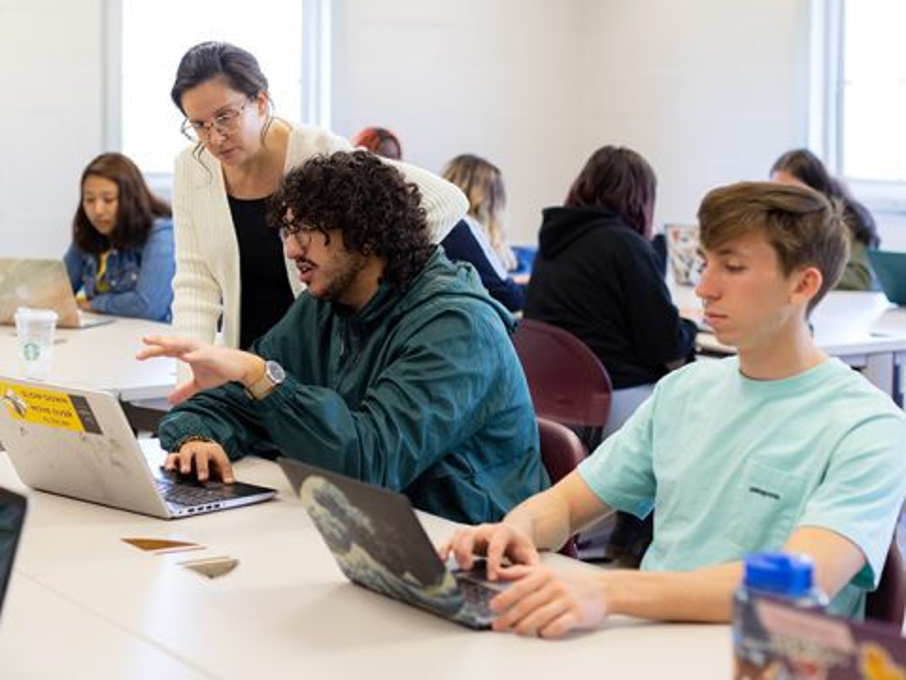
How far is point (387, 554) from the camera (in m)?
1.884
